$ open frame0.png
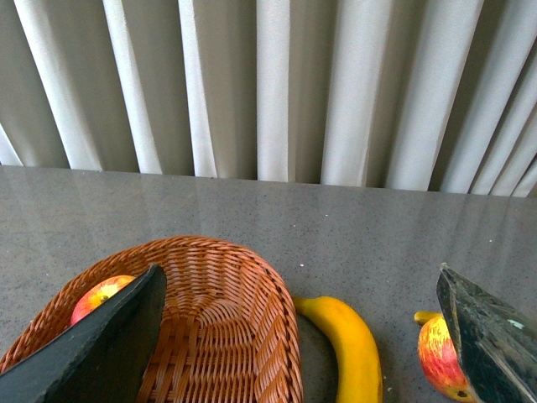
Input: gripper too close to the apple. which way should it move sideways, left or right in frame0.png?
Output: right
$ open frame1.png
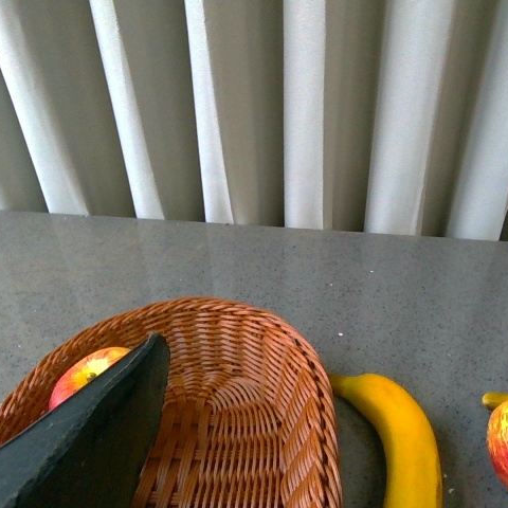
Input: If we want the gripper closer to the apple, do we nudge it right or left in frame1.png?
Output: left
